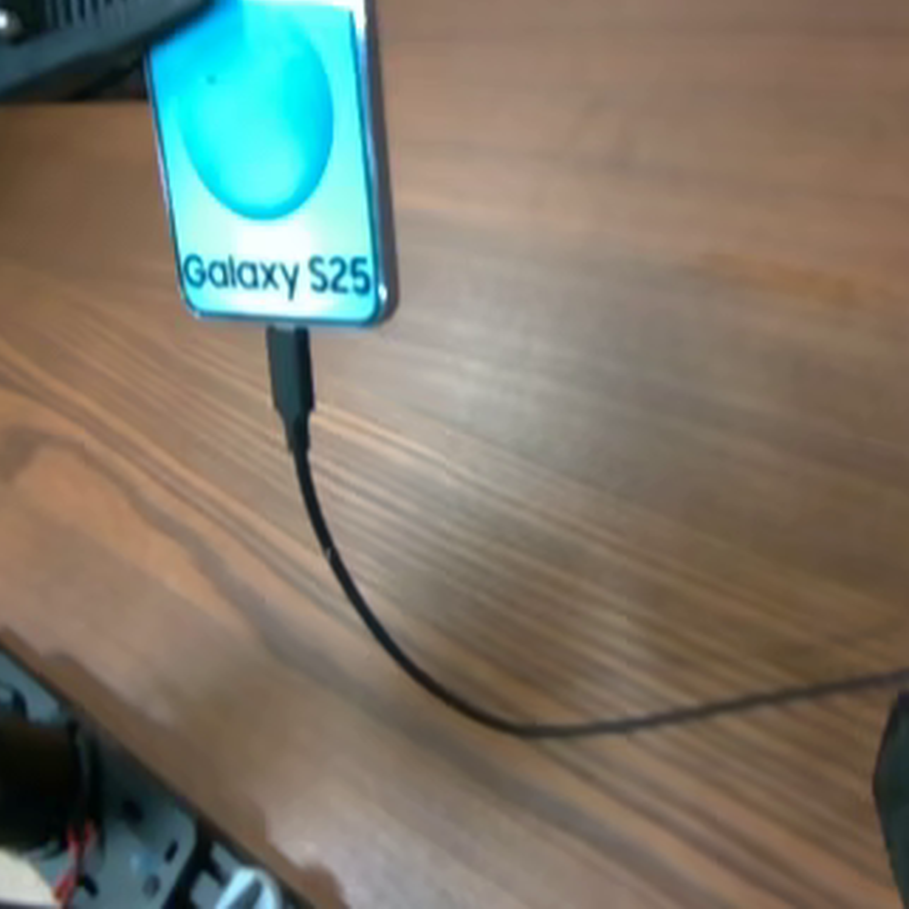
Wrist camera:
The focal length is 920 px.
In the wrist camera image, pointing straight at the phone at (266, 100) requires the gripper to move up.
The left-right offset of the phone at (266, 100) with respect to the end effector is 4.1 centimeters left.
